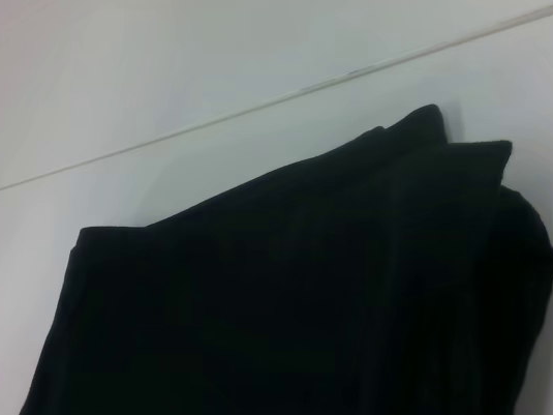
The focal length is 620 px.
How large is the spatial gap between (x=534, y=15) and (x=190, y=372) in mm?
229

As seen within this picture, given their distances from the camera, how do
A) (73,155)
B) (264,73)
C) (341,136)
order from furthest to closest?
1. (73,155)
2. (264,73)
3. (341,136)

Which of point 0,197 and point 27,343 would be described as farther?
point 0,197

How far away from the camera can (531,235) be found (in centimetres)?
23.5

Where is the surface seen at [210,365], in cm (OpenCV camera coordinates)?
(-3.1, 7.5, 29.5)

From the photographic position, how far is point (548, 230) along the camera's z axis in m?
0.238

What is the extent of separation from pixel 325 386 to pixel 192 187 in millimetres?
168

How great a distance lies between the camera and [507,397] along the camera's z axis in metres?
0.216

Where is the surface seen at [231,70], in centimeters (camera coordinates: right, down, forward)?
(-3.0, -9.0, 41.5)

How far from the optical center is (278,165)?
344 mm

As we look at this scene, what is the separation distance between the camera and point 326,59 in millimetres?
362

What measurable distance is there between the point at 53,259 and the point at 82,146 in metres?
0.098

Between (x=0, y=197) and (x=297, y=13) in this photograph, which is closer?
(x=297, y=13)

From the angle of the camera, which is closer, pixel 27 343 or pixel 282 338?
pixel 282 338

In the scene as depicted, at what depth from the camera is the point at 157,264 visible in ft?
1.134

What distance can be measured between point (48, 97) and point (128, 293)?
0.297m

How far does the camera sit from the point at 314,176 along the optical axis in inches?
12.45

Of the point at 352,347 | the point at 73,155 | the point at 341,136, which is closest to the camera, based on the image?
the point at 352,347

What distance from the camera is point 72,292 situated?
35.3 cm

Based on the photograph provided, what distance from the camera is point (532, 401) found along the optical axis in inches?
8.42

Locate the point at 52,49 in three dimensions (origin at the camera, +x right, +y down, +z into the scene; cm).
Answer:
(-21.7, -15.3, 61.5)

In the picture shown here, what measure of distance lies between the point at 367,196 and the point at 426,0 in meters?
0.122

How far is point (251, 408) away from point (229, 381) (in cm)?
1.8
